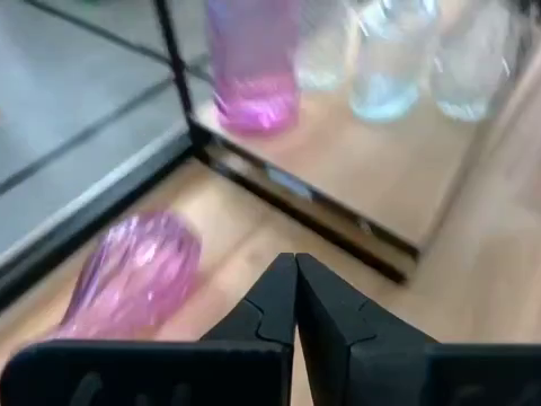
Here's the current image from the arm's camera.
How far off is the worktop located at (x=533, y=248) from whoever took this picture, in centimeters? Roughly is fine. I'd estimate 26 centimeters.
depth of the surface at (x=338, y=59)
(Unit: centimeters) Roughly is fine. It's roughly 30 centimeters from the lens.
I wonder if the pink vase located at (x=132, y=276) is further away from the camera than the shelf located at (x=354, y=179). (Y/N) N
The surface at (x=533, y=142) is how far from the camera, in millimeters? It's 326 millimeters away.
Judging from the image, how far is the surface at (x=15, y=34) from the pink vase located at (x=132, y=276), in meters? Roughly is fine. Just about 2.96 meters.
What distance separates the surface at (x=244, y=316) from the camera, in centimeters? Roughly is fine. Around 7 centimeters.
